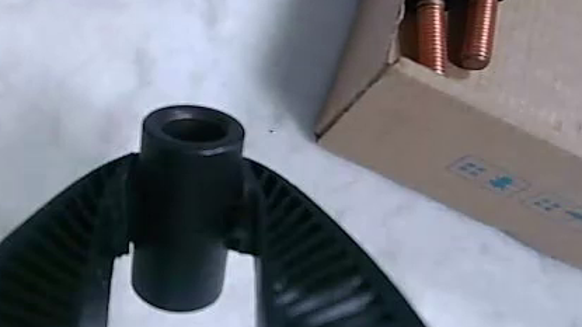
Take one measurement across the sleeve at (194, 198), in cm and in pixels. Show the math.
True size ≈ 4.1 cm
Edge pixels: (194, 105), (194, 310)
Apparent size = 310 - 105 = 205 px
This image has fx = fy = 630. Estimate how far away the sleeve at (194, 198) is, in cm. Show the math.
Distance = focal length · true size / apparent size = 630 · 4.1 / 205 = 12.6 cm
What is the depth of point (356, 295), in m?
0.092
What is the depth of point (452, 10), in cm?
21.6
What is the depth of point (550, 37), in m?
0.233
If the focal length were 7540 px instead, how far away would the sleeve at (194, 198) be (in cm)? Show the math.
Distance = focal length · true size / apparent size = 7540 · 4.1 / 205 = 150.8 cm
